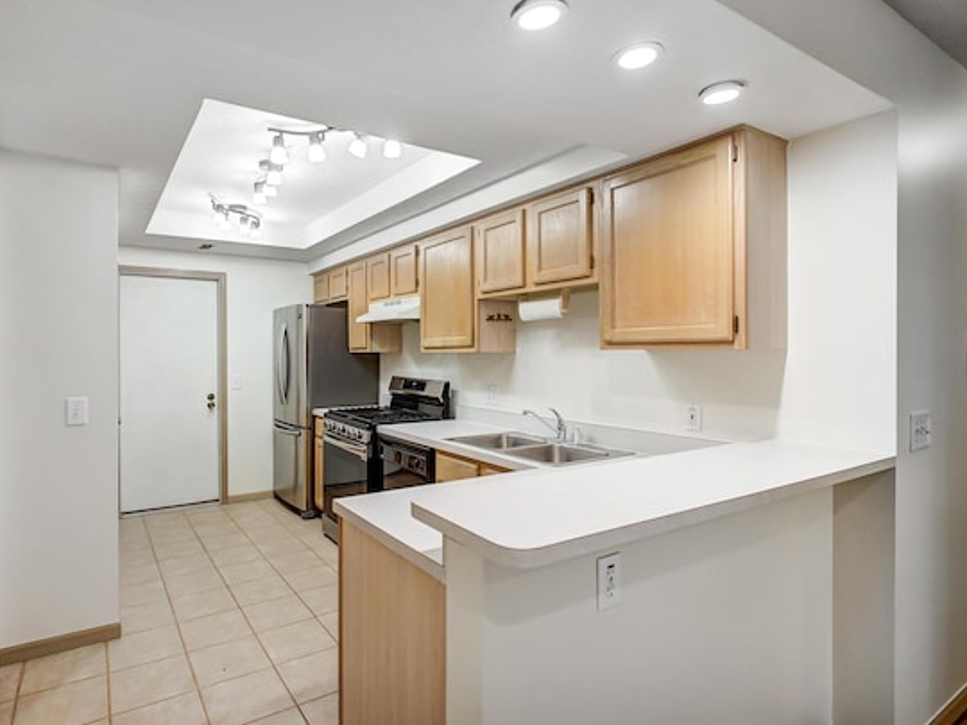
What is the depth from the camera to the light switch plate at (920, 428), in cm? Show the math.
Opposite edges: (920, 410), (920, 450)
True size across the view ≈ 13.0 cm
Size in the image = 450 − 410 = 40 px
Focal length ≈ 560 px
Distance from the camera = focal length × true size / size in the image = 560 × 13.0 / 40 = 182.0 cm
